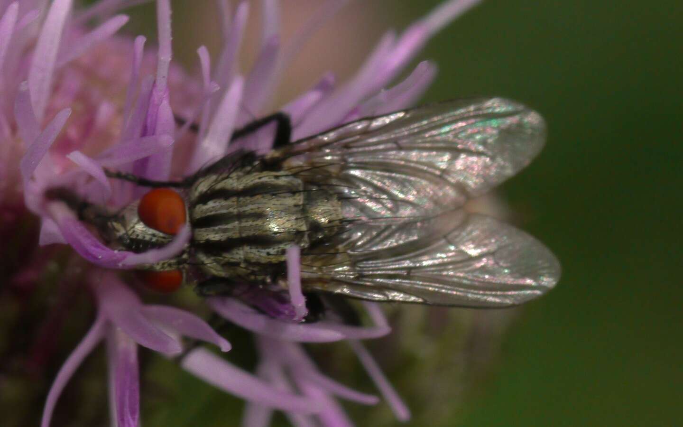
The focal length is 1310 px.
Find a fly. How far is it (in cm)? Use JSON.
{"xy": [351, 211], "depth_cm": 2.7}
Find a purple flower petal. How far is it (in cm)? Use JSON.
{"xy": [270, 323], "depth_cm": 2.6}
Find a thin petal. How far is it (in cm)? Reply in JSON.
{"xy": [102, 250], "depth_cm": 2.5}
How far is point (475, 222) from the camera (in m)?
0.028
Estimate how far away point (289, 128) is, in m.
0.028
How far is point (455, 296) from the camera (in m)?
0.027
